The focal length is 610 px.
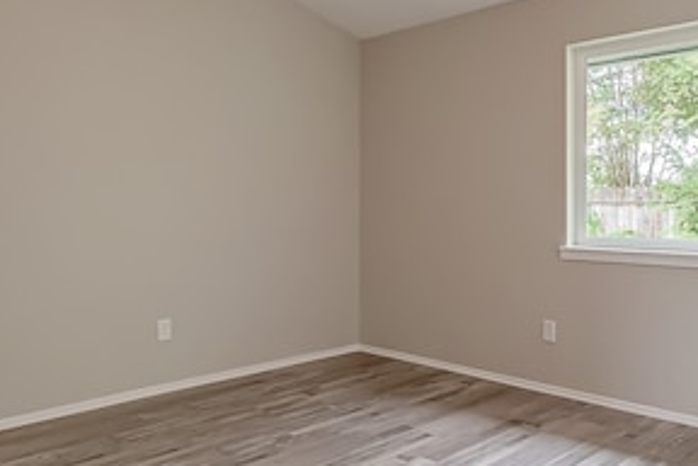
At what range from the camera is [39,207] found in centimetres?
331

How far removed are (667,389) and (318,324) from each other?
2401mm

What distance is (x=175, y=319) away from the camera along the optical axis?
3815 millimetres

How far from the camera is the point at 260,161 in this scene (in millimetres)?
4213

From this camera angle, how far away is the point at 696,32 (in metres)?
3.07

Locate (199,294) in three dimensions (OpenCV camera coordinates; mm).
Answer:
(-915, 378, 3925)

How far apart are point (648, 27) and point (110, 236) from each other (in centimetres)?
318

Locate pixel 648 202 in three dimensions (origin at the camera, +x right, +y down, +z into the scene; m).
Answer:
(1.69, -0.18, 3.32)

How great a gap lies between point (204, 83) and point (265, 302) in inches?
58.9

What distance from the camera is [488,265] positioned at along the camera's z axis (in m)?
3.99

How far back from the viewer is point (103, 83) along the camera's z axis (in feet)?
11.4

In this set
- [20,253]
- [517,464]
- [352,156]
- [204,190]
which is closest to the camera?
[517,464]

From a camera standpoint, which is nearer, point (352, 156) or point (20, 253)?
point (20, 253)

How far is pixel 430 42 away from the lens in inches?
168

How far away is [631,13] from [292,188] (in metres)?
2.44

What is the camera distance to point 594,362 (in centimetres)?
342

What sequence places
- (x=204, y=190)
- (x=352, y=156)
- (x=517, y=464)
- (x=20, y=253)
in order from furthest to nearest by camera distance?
(x=352, y=156), (x=204, y=190), (x=20, y=253), (x=517, y=464)

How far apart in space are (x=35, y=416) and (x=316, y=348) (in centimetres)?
188

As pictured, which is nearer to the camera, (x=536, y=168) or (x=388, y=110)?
(x=536, y=168)

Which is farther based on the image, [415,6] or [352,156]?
[352,156]

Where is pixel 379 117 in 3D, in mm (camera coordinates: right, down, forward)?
(253, -894, 4668)

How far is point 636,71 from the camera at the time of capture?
3.37 m

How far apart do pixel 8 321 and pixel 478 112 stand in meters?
2.96
